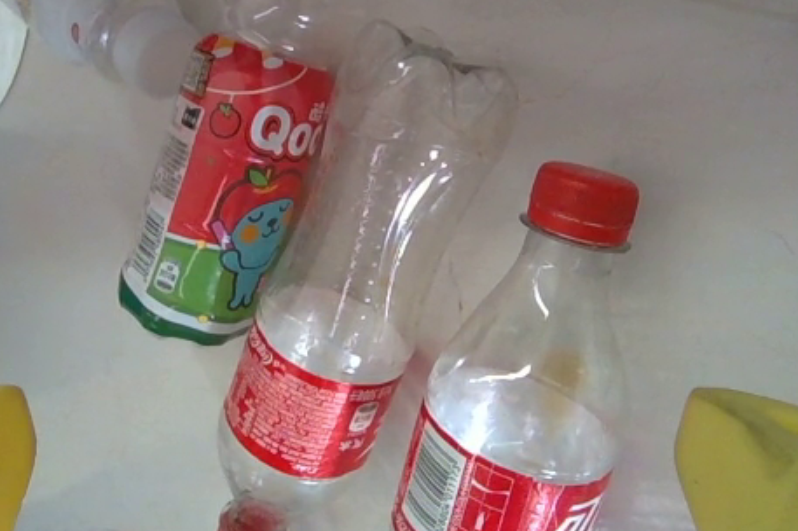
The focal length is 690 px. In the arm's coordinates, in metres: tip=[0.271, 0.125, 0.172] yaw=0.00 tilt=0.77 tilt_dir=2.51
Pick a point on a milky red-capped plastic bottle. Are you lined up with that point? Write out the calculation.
Milky red-capped plastic bottle: pixel (514, 439)
Going straight down, the gripper lands at: (662, 265)
Error right in the image ≈ -0.024 m
Error up in the image ≈ -0.045 m
Image right, in the arm's axes = (cos(yaw), sin(yaw)) = (cos(0.00), sin(0.00)) = (1.000, 0.000)
Image up, in the arm's axes = (-sin(yaw), cos(yaw)) = (0.000, 1.000)
Move = error right × image right + error up × image up = -0.024 × (1.000, 0.000) + (-0.045) × (0.000, 1.000) = (-0.024, -0.045) m
Goal = tip + move = (0.271, 0.125) + (-0.024, -0.045) = (0.247, 0.080) m
Distance to move = √((-0.024)² + (-0.045)²) = 0.051 m
Lined up (within 0.02 m)? 0.051 ≥ 0.02, so no
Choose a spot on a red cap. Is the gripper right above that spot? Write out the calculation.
Red cap: pixel (580, 203)
Going straight down, the gripper lands at: (662, 265)
Error right in the image ≈ -0.011 m
Error up in the image ≈ 0.022 m
Image right, in the arm's axes = (cos(yaw), sin(yaw)) = (cos(0.00), sin(0.00)) = (1.000, 0.000)
Image up, in the arm's axes = (-sin(yaw), cos(yaw)) = (0.000, 1.000)
Move = error right × image right + error up × image up = -0.011 × (1.000, 0.000) + 0.022 × (0.000, 1.000) = (-0.011, 0.022) m
Goal = tip + move = (0.271, 0.125) + (-0.011, 0.022) = (0.260, 0.147) m
Distance to move = √((-0.011)² + 0.022²) = 0.025 m
Lined up (within 0.02 m)? 0.025 ≥ 0.02, so no
